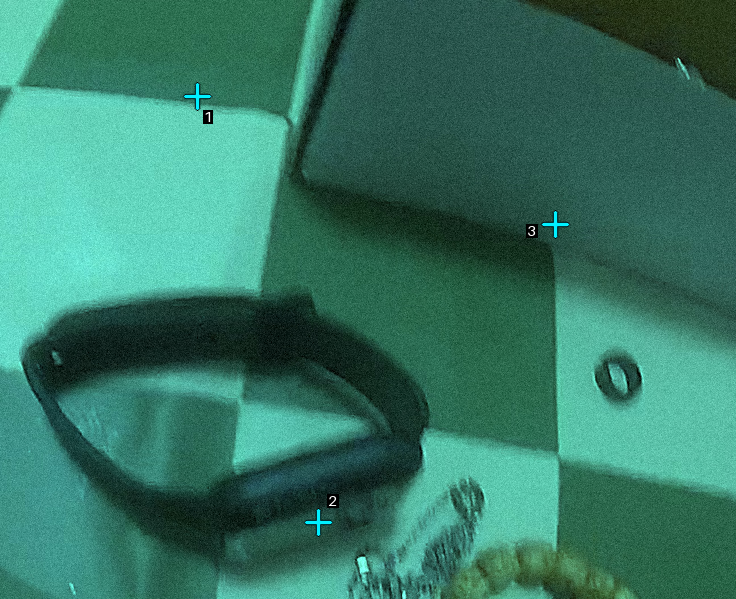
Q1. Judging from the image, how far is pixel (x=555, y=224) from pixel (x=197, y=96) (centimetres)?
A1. 10.1

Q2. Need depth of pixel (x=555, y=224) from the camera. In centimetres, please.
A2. 18.3

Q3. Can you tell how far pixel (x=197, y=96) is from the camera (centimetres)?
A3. 18.2

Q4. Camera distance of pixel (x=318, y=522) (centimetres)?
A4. 11.5

